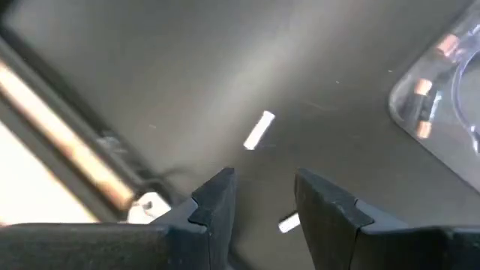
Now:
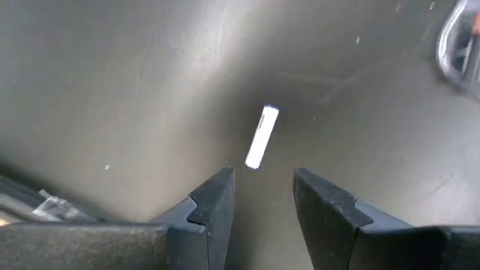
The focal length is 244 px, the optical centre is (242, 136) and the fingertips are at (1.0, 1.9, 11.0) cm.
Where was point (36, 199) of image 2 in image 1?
[100, 134]
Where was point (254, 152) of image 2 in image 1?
[253, 138]
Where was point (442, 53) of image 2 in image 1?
[393, 104]
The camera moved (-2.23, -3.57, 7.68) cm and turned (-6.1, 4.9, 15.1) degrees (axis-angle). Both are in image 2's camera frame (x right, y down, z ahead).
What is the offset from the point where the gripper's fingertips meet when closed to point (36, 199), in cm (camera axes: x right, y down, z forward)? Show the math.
Match in image 1: (100, 134)
Lens distortion: small
Corrected for the turn = (100, 134) rotated by (6.1, -4.9, -15.1) degrees = (72, 149)
Shift in y = 149 − 199 = -50 px
Pixels from centre = 149 − 136 = 13 px
Depth = (focal length × move down − pixels from centre × move ahead) / shift = (244 × (-3.57) − 13 × 7.68) / (-50) = (-871.08 − 99.84) / (-50) = -970.92 / (-50) = 19.4 cm
Right of the camera ≈ -16.6 cm
Down from the camera ≈ 5.1 cm
Offset = (right, down, depth) − fingertips = (-16.6, 5.1, 19.4) − (1.0, 1.9, 11.0) = (-17.6, 3.2, 8.4) cm
Between the fingers? no
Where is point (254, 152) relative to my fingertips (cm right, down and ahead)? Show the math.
Match in image 1: (253, 138)
Lens distortion: small
Corrected for the turn = (253, 138) rotated by (6.1, -4.9, -15.1) degrees = (229, 112)
Shift in y = 112 − 152 = -40 px
Pixels from centre = 112 − 136 = -24 px
Depth = (focal length × move down − pixels from centre × move ahead) / shift = (244 × (-3.57) − (-24) × 7.68) / (-40) = (-871.08 − (-184.32)) / (-40) = -686.76 / (-40) = 17.2 cm
Right of the camera = (x − centre x) × depth / focal length = (254 − 242) × 17.2 / 244 = 0.8 cm
Down from the camera = (y − centre y) × depth / focal length = (152 − 136) × 17.2 / 244 = 1.1 cm
Offset = (right, down, depth) − fingertips = (0.8, 1.1, 17.2) − (1.0, 1.9, 11.0) = (-0.2, -0.8, 6.2) cm
Between the fingers? no
